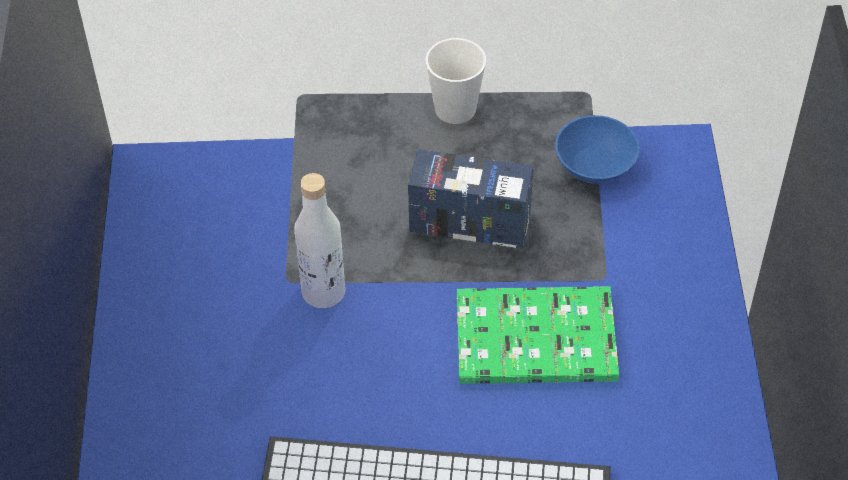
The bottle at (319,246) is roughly 0.2 ft across.
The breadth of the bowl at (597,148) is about 0.4 ft.
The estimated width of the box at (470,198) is 0.5 ft.
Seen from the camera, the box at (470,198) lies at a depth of 7.3 ft.
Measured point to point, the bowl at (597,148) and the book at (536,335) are 1.2 ft apart.
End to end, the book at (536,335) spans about 0.7 ft.
